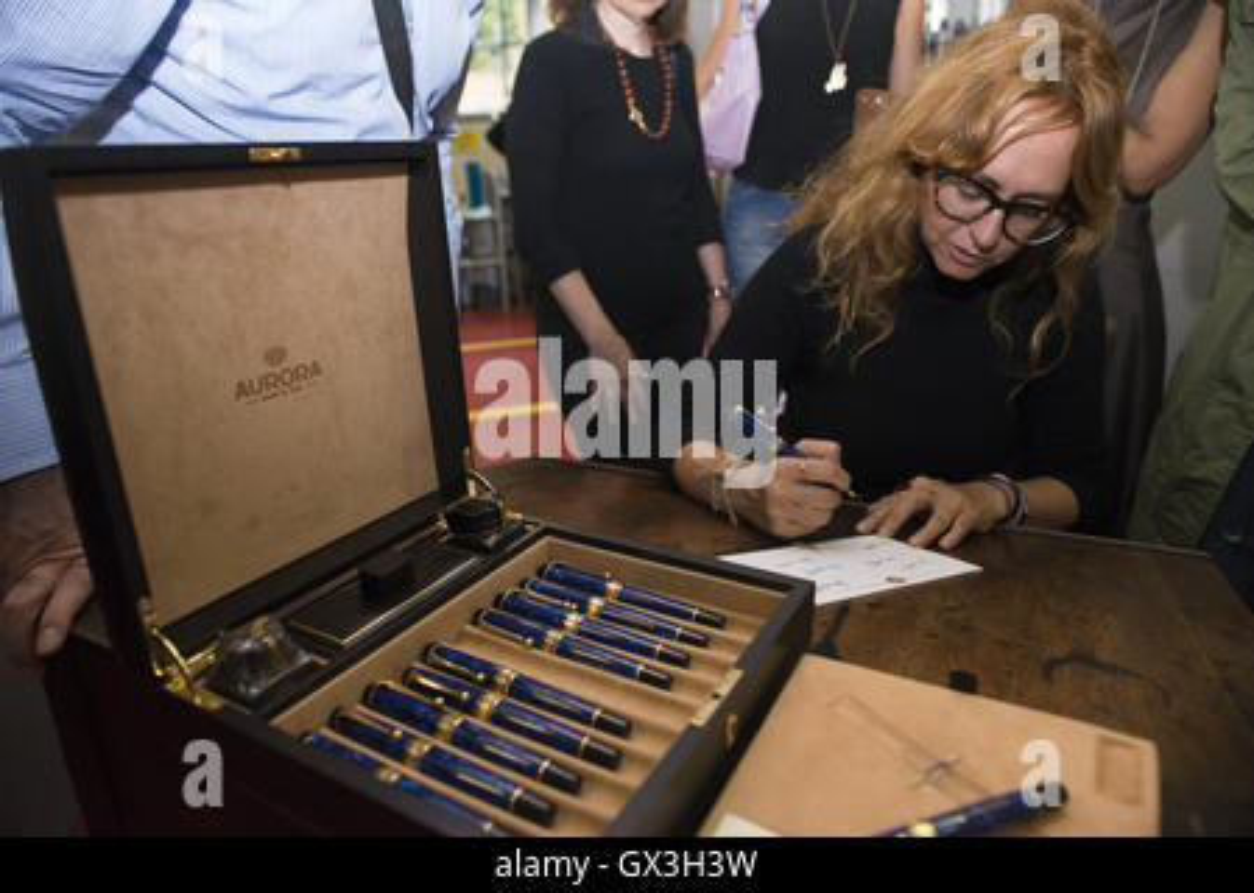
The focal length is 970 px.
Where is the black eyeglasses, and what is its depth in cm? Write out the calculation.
Pixel: (984, 202)
Endpoints: (937, 188), (1062, 233)
Apparent span = √((1062 - 937)² + (233 - 188)²) = 133 px
True span ≈ 12.5 cm
Distance = focal length × true span / apparent span = 970 × 12.5 / 133 = 91.2 cm
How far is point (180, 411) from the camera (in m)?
0.55
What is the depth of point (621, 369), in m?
1.33
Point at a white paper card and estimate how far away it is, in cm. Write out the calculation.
Pixel: (856, 565)
Endpoints: (721, 556), (978, 567)
Apparent span = √((978 - 721)² + (567 - 556)²) = 257 px
True span ≈ 20.8 cm
Distance = focal length × true span / apparent span = 970 × 20.8 / 257 = 78.5 cm
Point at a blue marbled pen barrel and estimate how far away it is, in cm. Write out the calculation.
Pixel: (442, 766)
Endpoints: (336, 715), (551, 816)
Apparent span = √((551 - 336)² + (816 - 715)²) = 238 px
True span ≈ 13.2 cm
Distance = focal length × true span / apparent span = 970 × 13.2 / 238 = 53.8 cm
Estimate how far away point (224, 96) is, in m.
0.79
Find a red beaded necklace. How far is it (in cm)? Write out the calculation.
Pixel: (632, 96)
Endpoints: (599, 18), (663, 135)
Apparent span = √((663 - 599)² + (135 - 18)²) = 133 px
True span ≈ 18.7 cm
Distance = focal length × true span / apparent span = 970 × 18.7 / 133 = 136.4 cm
